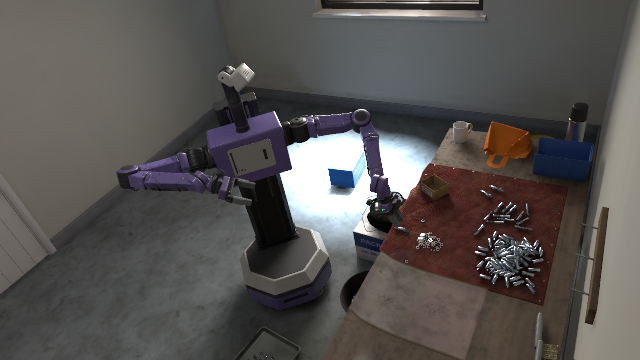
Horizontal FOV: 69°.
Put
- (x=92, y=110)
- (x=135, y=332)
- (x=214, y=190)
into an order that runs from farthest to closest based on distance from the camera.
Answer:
1. (x=92, y=110)
2. (x=135, y=332)
3. (x=214, y=190)

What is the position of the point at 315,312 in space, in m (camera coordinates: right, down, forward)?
(-0.025, 0.738, 2.595)

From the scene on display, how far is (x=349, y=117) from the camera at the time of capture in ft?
7.02

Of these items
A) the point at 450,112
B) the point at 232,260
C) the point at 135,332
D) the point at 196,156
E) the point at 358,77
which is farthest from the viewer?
the point at 358,77

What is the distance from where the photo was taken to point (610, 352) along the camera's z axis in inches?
31.94

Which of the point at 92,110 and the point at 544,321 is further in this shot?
the point at 92,110

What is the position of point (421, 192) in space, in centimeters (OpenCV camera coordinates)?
(50.0, 6.2, 229.8)

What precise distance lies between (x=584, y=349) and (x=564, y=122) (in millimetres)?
2578

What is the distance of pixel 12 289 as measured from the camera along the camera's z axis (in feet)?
10.33

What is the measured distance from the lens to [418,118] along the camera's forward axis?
3982 mm

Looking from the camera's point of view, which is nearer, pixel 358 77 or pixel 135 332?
pixel 135 332

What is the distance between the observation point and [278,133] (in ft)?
6.85

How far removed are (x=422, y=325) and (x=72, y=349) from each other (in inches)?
81.84

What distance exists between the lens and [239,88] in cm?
192.3

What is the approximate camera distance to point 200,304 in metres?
2.78

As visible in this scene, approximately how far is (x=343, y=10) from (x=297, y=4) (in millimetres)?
407

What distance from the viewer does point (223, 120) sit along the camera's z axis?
2190mm

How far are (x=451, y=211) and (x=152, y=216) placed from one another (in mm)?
2323

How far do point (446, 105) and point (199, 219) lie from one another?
2.16m

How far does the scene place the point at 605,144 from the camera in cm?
232.5

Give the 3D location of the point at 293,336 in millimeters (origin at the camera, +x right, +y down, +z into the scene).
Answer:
(-142, 838, 2497)

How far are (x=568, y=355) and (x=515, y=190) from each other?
742 mm

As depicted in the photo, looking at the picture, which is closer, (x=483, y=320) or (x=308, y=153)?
(x=483, y=320)
